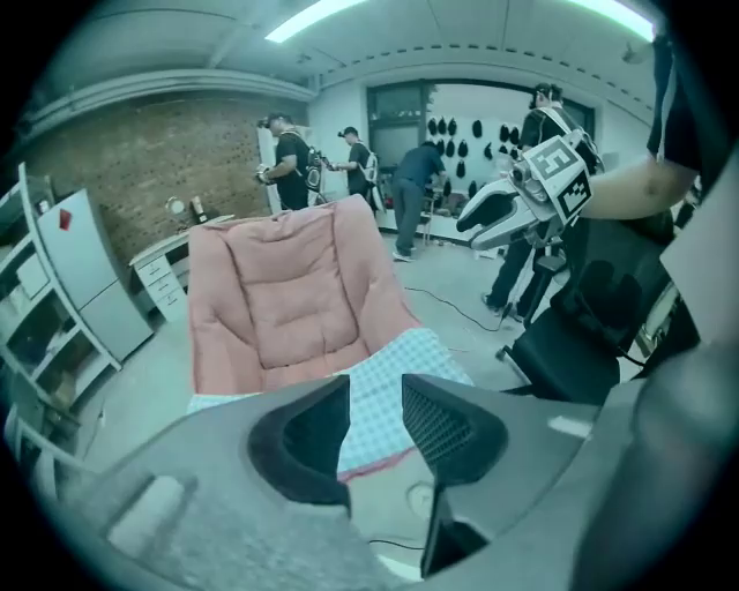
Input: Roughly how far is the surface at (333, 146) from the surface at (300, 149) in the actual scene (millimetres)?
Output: 1924 millimetres.
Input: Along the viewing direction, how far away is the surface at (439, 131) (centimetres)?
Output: 202.8 centimetres.
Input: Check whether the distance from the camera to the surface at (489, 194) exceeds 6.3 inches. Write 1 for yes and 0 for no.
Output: 1
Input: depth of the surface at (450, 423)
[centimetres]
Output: 6.5 centimetres.
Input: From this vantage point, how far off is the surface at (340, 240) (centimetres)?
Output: 55.8 centimetres.
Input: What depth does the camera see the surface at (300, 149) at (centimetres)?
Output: 117.3 centimetres.
